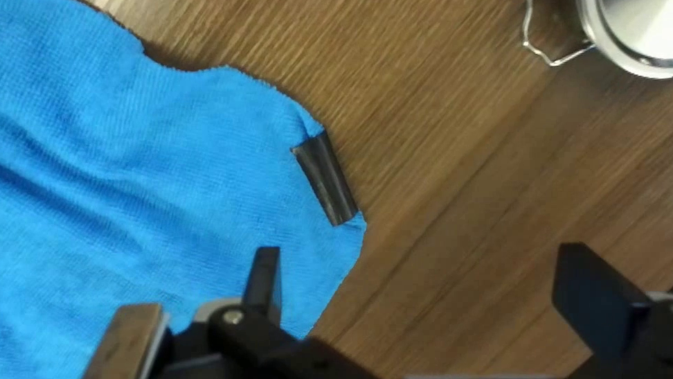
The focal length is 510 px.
Depth to the spot at pixel (318,217), please.
Answer: 27.1 cm.
does the camera sit more than 20 cm from the spot at pixel (131,318)
(Y/N)
Answer: N.
Can you measure the spot at pixel (82,39) to the spot at pixel (65,316)?
Answer: 15.2 cm.
By how much does the camera's distance to the spot at pixel (65,316) exceed its distance to the spot at pixel (82,39)?
Answer: 5.0 cm.
